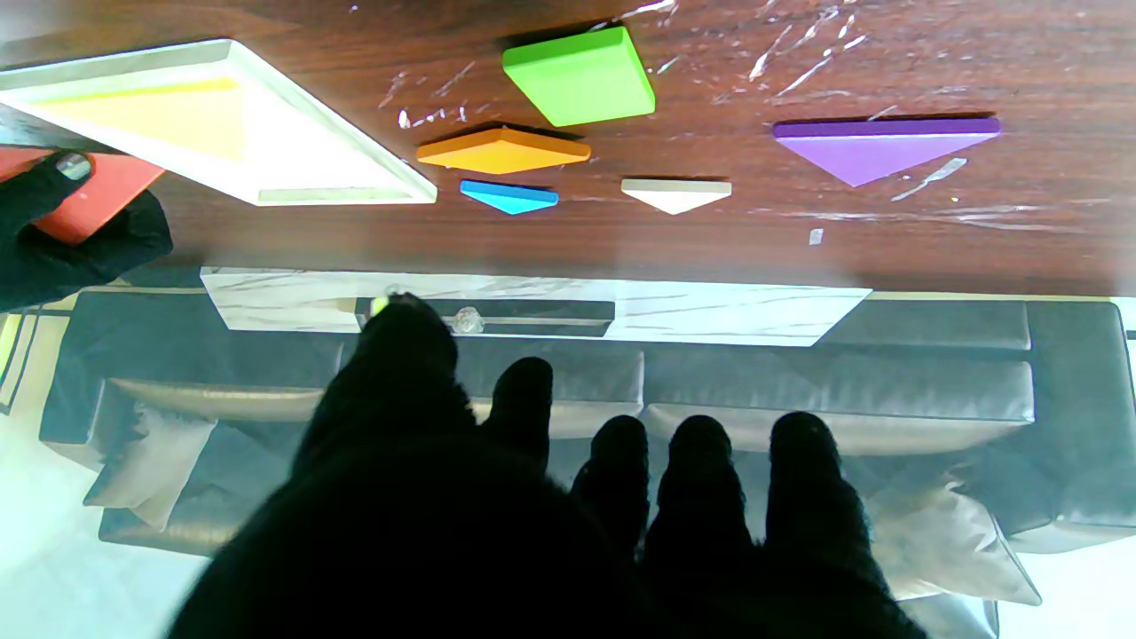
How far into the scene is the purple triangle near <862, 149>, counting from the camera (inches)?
Depth: 9.3 in.
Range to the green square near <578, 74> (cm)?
About 18.6 cm from the camera.
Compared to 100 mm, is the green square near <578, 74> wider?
no
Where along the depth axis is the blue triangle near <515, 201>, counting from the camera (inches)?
The blue triangle near <515, 201> sits about 12.9 in away.
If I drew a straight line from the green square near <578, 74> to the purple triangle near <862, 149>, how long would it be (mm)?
roughly 149 mm
